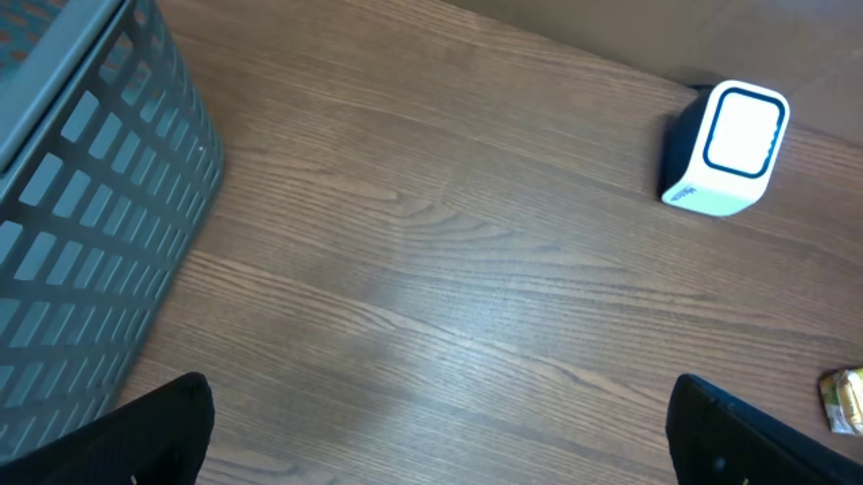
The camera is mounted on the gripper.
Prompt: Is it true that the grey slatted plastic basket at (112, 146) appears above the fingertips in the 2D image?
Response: Yes.

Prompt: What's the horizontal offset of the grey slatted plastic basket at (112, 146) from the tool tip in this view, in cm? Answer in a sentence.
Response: Laterally, the grey slatted plastic basket at (112, 146) lies away from the gripper tips by 18.5 centimetres to the left.

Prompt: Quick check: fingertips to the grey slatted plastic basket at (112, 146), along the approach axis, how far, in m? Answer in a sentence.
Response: The along-axis distance from the fingertips to the grey slatted plastic basket at (112, 146) works out to 0.178 metres.

